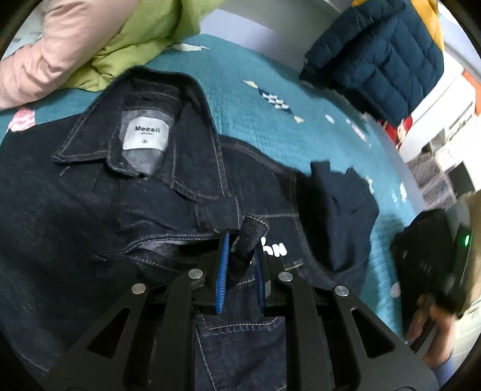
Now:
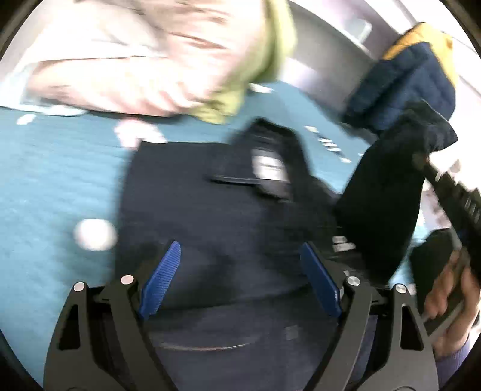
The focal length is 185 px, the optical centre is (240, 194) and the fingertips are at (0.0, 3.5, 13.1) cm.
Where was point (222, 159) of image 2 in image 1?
[73, 133]
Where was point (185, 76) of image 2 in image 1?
[45, 49]
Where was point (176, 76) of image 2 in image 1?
[39, 52]
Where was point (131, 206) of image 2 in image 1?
out of view
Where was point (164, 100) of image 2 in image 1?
[31, 82]
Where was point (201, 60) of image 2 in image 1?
[58, 26]
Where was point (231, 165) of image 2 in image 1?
[80, 139]
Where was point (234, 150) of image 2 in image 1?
[90, 118]
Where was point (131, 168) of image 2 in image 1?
out of view
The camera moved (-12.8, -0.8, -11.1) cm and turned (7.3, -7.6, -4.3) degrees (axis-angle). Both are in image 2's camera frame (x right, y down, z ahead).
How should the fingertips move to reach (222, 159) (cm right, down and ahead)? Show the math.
In image 1: (73, 133)
Lens distortion: too large to triangulate
Estimated depth ≈ 26.7 cm
Right of the camera = (x − centre x) × depth ÷ focal length = (222 − 240) × 26.7 ÷ 185 = -2.6 cm
Down from the camera = (y − centre y) × depth ÷ focal length = (159 − 194) × 26.7 ÷ 185 = -5.1 cm
From the fingertips = (right, down, depth) − fingertips = (-2.6, -5.1, 26.7) − (0.0, 3.5, 13.1) = (-2.6, -8.6, 13.6) cm
Between the fingers? no
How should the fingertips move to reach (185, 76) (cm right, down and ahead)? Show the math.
In image 1: (45, 49)
Lens distortion: too large to triangulate
Estimated depth ≈ 22.4 cm
Right of the camera ≈ -8.1 cm
Down from the camera ≈ -17.4 cm
From the fingertips = (right, down, depth) − fingertips = (-8.1, -17.4, 22.4) − (0.0, 3.5, 13.1) = (-8.1, -20.9, 9.3) cm
Between the fingers? no
